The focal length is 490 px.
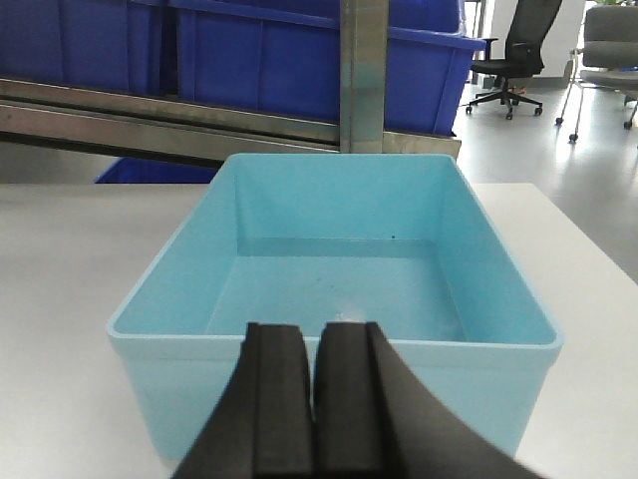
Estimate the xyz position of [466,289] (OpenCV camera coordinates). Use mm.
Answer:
(126, 58, 424)

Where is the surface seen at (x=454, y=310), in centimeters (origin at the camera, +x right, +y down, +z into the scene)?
(12.1, 8.0, 44.4)

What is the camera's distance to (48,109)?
725mm

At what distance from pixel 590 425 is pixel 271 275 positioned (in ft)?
0.96

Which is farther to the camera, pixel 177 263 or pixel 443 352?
pixel 177 263

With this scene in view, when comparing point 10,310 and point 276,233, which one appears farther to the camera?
point 276,233

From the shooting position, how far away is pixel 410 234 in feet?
1.82

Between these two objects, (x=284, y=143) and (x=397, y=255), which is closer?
(x=397, y=255)

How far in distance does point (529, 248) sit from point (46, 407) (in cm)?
48.7

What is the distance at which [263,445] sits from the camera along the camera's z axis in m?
0.07

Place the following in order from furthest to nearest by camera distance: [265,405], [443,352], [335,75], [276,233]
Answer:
[335,75]
[276,233]
[443,352]
[265,405]

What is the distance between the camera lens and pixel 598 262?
0.53m

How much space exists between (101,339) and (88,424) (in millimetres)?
92

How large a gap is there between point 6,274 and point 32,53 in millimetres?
388

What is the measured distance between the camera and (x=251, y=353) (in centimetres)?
9.7

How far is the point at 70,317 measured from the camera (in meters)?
0.44

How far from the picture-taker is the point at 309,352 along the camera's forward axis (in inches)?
10.04

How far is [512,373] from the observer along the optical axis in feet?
0.86

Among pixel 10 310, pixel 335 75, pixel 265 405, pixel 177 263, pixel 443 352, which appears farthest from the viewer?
pixel 335 75

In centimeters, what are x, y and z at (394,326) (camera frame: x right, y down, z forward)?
(6.4, 9.0, 42.1)

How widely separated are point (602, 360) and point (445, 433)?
0.39 m

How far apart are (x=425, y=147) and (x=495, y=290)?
0.45 m

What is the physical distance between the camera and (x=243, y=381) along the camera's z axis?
0.09 m
